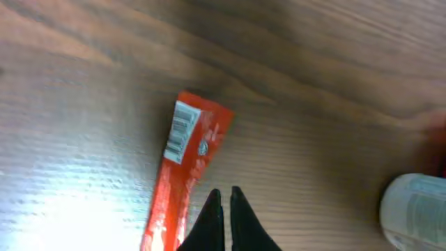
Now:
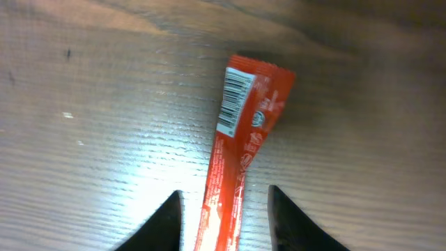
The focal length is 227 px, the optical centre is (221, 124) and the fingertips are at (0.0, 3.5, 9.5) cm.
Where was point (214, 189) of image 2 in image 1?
[159, 214]
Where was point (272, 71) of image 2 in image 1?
[215, 108]
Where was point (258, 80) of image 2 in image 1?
[204, 115]
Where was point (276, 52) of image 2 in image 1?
[216, 92]
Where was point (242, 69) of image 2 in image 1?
[190, 104]
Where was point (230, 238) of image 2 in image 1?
out of view
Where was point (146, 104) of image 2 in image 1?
[91, 131]
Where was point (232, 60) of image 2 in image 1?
[181, 95]
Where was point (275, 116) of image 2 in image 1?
[216, 146]
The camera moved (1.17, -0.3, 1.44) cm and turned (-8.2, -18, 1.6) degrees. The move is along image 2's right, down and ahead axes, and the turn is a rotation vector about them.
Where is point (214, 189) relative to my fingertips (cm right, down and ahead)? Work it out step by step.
In image 1: (159, 214)
Lens distortion: small
Corrected for the turn = (159, 214) rotated by (8.2, 18, -1.6) degrees = (235, 176)
Parallax in x = 235 − 214 = 21 px
Pixels from centre = 235 − 221 = 14 px
Depth = (focal length × move right − pixels from centre × move ahead) ÷ parallax = (227 × 1.17 − 14 × 1.44) ÷ 21 = (265.59 − 20.16) ÷ 21 = 245.43 ÷ 21 = 11.7 cm
Right of the camera = (x − centre x) × depth ÷ focal length = (214 − 221) × 11.7 ÷ 227 = -0.4 cm
Down from the camera = (y − centre y) × depth ÷ focal length = (189 − 124) × 11.7 ÷ 227 = 3.4 cm
From the fingertips = (right, down, depth) − fingertips = (-0.4, 3.4, 11.7) − (0.0, 3.5, 9.5) = (-0.4, -0.1, 2.2) cm
If I closed now, would that point be between the fingertips? no
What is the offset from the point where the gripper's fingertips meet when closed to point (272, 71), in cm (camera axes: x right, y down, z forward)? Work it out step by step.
In image 1: (215, 108)
Lens distortion: small
Corrected for the turn = (215, 108) rotated by (8.2, 18, -1.6) degrees = (288, 72)
Parallax in x = 288 − 272 = 16 px
Pixels from centre = 288 − 221 = 67 px
Depth = (focal length × move right − pixels from centre × move ahead) ÷ parallax = (227 × 1.17 − 67 × 1.44) ÷ 16 = (265.59 − 96.48) ÷ 16 = 169.11 ÷ 16 = 10.6 cm
Right of the camera = (x − centre x) × depth ÷ focal length = (272 − 221) × 10.6 ÷ 227 = 2.4 cm
Down from the camera = (y − centre y) × depth ÷ focal length = (71 − 124) × 10.6 ÷ 227 = -2.5 cm
From the fingertips = (right, down, depth) − fingertips = (2.4, -2.5, 10.6) − (0.0, 3.5, 9.5) = (2.4, -6.0, 1.1) cm
If I closed now, would that point be between the fingertips? no
